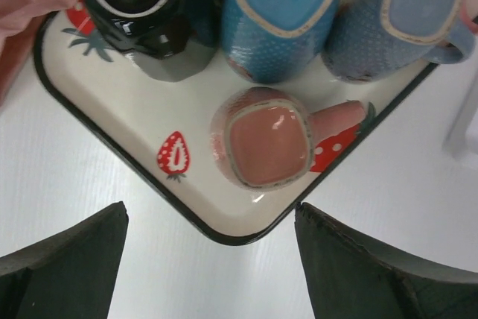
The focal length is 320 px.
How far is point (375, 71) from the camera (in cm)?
23.1
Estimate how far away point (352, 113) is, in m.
0.21
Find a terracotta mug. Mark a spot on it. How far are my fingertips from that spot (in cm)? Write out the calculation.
Where the fingertips would meet: pixel (209, 208), depth: about 15.0 cm
Terracotta mug: pixel (268, 133), depth: about 18.0 cm
Forward = object depth - fingertip depth = 18.0 - 15.0 = 3.0 cm
Right of the fingertips: about 3.3 cm
Down from the fingertips: about -3.8 cm
Total distance = sqrt(forward^2 + right^2 + down^2) = sqrt(3.0^2 + 3.3^2 + (-3.8)^2) = 5.9 cm
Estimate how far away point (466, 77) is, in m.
0.27
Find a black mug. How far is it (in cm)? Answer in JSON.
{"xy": [158, 26], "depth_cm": 17.4}
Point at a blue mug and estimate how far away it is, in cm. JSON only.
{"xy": [276, 24], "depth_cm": 17.5}
